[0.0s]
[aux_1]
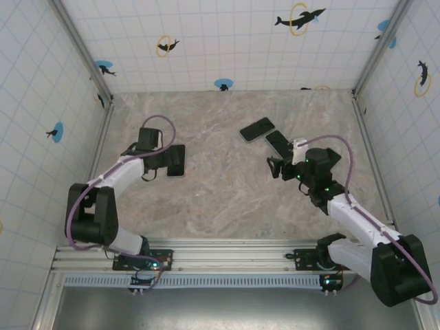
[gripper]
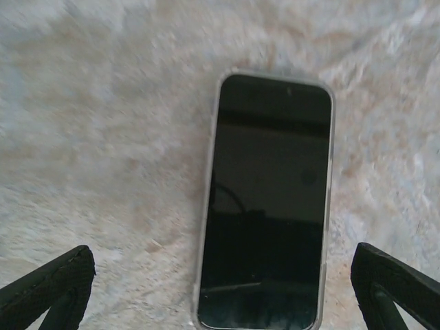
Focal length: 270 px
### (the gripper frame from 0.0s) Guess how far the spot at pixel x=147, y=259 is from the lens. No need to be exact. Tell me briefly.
Estimated at 15 cm.

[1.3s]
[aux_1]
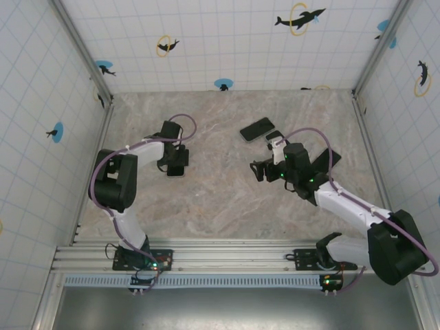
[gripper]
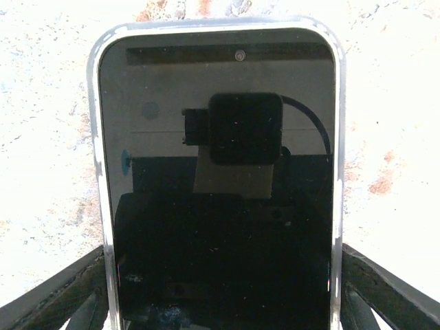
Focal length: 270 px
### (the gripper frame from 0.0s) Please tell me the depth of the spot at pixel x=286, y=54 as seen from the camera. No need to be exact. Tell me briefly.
Somewhere near 18 cm.

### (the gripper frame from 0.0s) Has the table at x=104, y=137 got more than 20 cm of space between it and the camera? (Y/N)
N.

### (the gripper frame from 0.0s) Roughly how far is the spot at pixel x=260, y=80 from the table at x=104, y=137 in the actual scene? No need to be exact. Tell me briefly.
10 cm

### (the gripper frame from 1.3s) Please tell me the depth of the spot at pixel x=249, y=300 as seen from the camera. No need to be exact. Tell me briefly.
8 cm.

